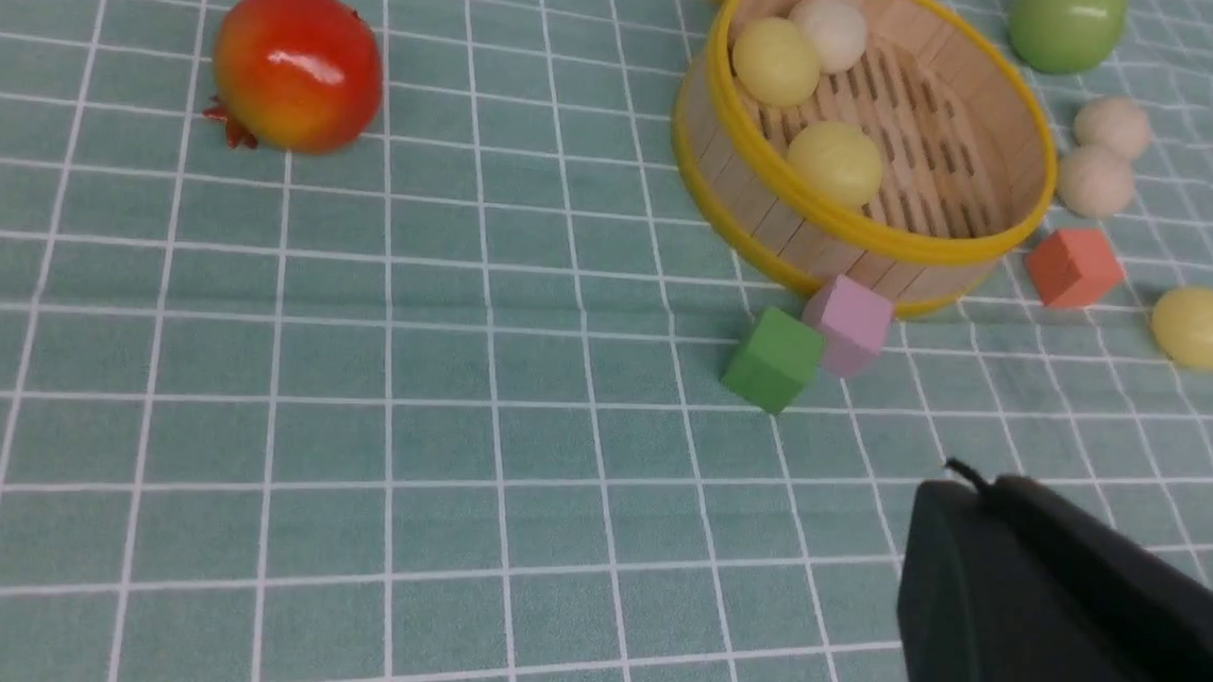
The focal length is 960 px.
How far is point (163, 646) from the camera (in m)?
0.343
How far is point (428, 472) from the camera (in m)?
0.410
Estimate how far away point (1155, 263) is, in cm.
65.2
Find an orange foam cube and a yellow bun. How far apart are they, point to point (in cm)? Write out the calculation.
Orange foam cube: pixel (1072, 266), depth ≈ 56.8 cm
Yellow bun: pixel (774, 58), depth ≈ 54.8 cm
Difference in the image plane ≈ 21.3 cm
Depth difference = 56.8 - 54.8 = 2.0 cm
Straight-line distance = √(difference in the image plane² + depth difference²) = √(21.3² + 2.0²) = 21.4 cm
